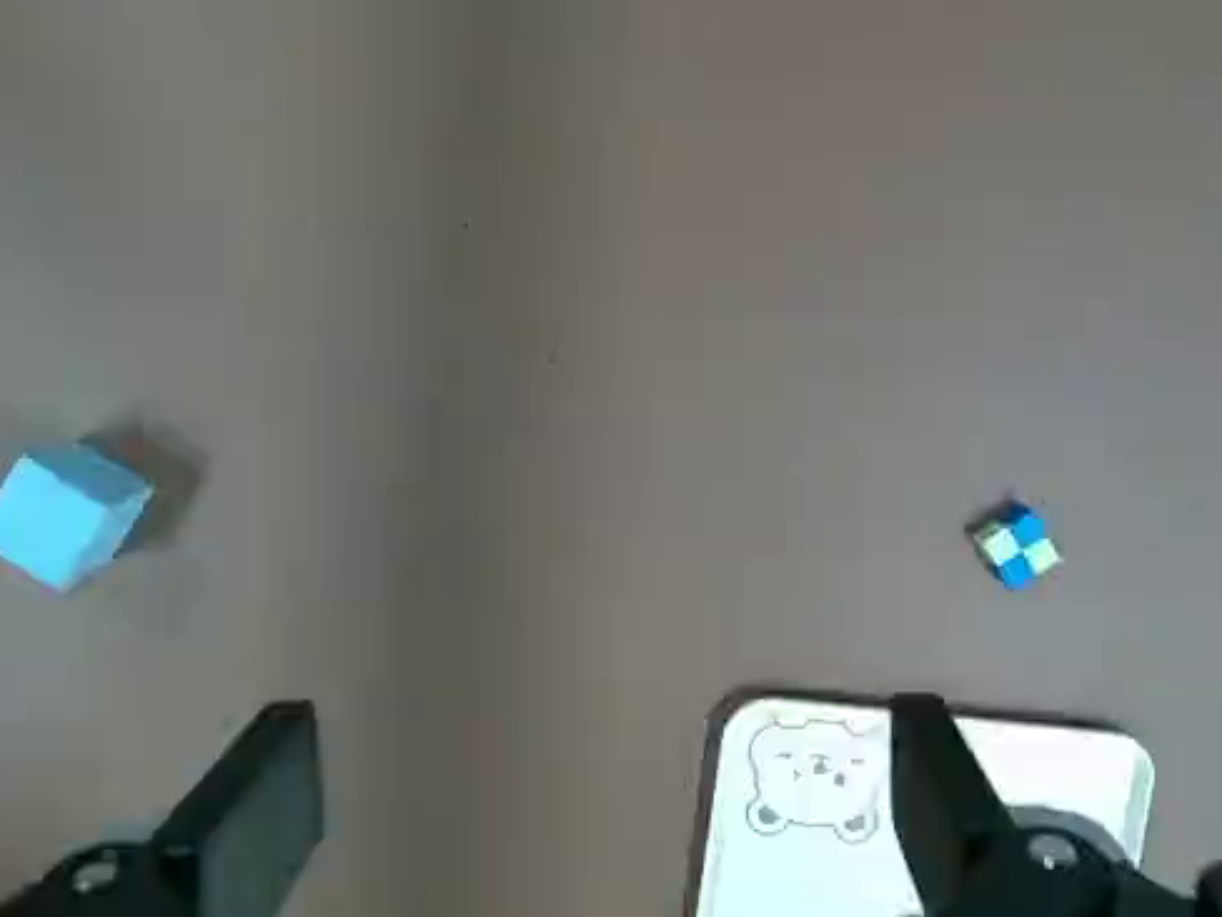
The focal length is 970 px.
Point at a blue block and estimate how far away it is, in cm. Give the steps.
Location: (66, 509)
Endpoints: (27, 570), (100, 453)
Apparent size = √((100 − 27)² + (570 − 453)²) = 138 px
Real size ≈ 8.0 cm
Depth = focal length × real size / apparent size = 970 × 8.0 / 138 = 56.2 cm
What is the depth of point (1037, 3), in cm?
63.6
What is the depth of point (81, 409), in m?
0.623
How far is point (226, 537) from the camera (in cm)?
63.4
